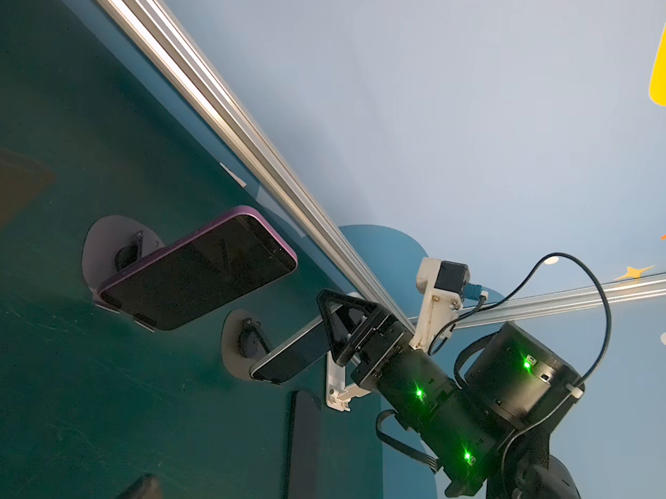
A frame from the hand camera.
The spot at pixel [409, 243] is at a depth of 633 mm.
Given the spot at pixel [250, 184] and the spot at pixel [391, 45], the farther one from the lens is the spot at pixel [250, 184].
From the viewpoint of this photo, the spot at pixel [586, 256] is 652 mm away.
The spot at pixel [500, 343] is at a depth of 272 mm.
